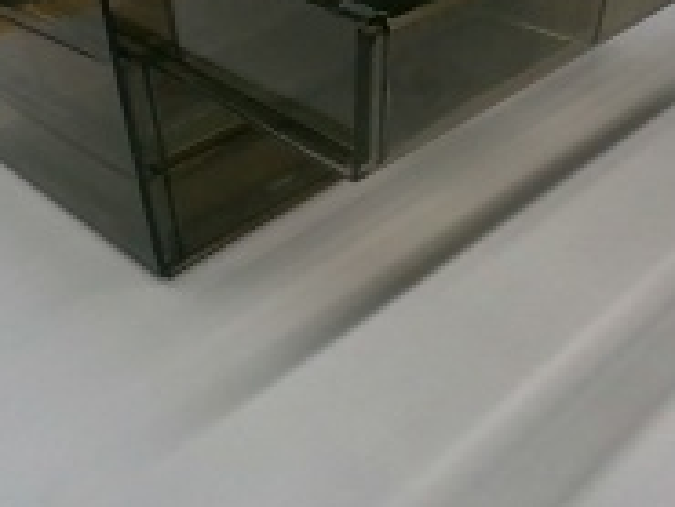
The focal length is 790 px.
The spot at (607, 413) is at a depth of 18.6 cm.
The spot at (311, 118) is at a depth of 15.7 cm.
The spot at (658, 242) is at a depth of 23.9 cm.
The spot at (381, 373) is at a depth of 19.8 cm.
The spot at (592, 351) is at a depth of 20.3 cm.
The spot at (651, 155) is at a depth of 28.1 cm.
